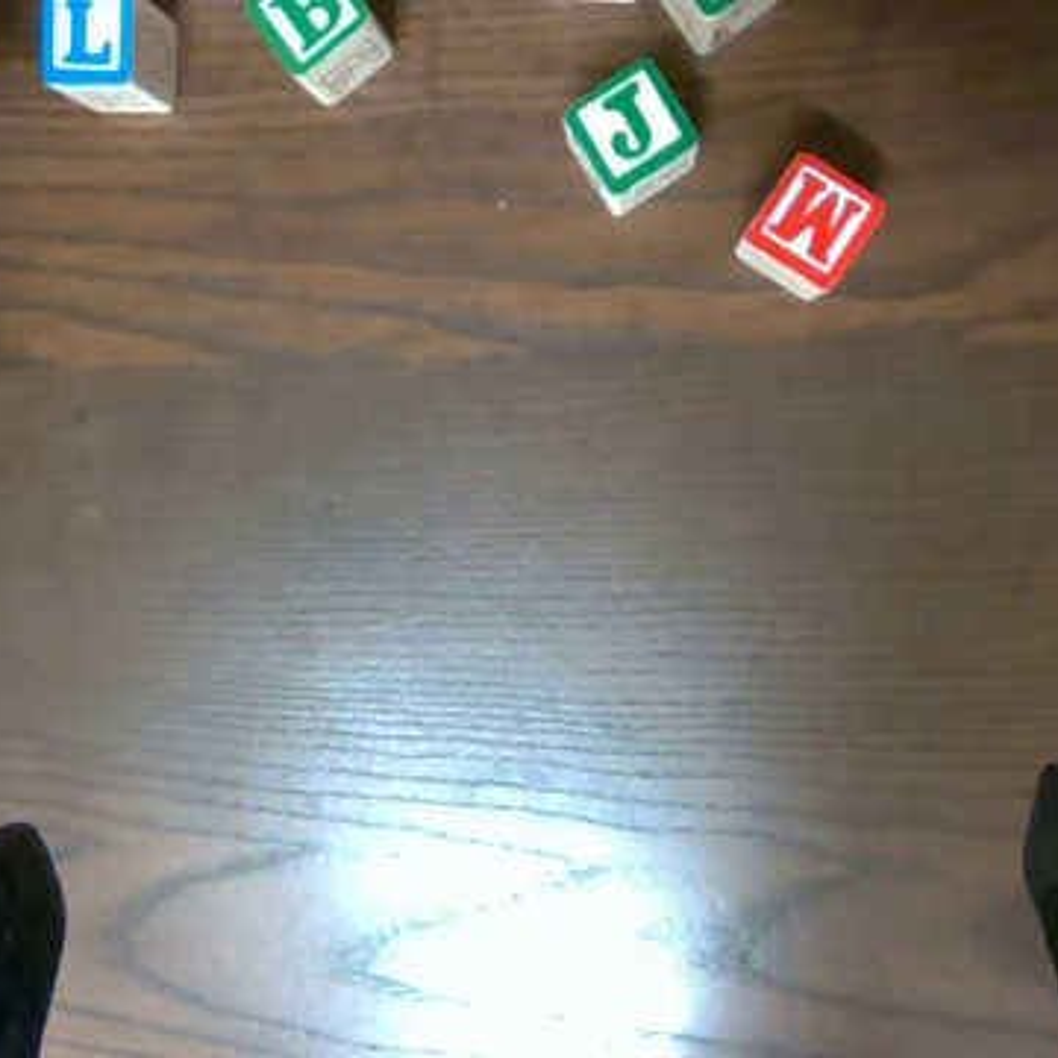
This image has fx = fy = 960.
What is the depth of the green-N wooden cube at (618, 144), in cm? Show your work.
Actual size ≈ 3.3 cm
Edges: (582, 168), (681, 104)
Apparent size = sqrt((681 - 582)^2 + (168 - 104)^2) = 118 px
Distance from the camera = focal length * actual size / apparent size = 960 * 3.3 / 118 = 26.8 cm
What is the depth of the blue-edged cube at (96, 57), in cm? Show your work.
Actual size ≈ 4.0 cm
Edges: (42, 57), (174, 57)
Apparent size = 174 - 42 = 132 px
Distance from the camera = focal length * actual size / apparent size = 960 * 4.0 / 132 = 29.1 cm
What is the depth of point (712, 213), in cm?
30.5
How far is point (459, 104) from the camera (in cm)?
31.1
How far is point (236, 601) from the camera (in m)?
0.344
